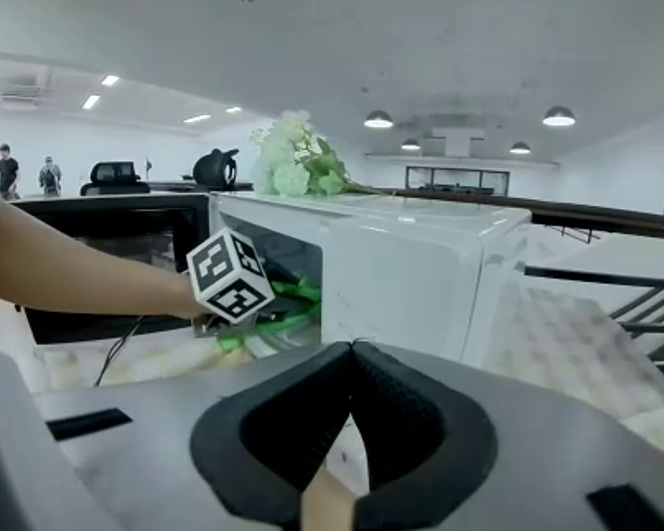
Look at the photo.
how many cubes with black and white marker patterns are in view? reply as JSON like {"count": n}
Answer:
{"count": 1}
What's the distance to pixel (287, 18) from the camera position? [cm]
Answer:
237.6
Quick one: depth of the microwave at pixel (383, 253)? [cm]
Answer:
11.9
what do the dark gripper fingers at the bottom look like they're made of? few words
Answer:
Black rubber or soft plastic
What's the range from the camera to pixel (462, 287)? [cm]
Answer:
9.8
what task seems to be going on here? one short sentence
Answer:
Someone seems to be putting something into the open microwave or taking it out.
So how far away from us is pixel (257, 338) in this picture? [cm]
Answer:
34.8
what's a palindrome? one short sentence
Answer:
A palindrome is a word or phrase that reads the same forwards and backwards, like "level".
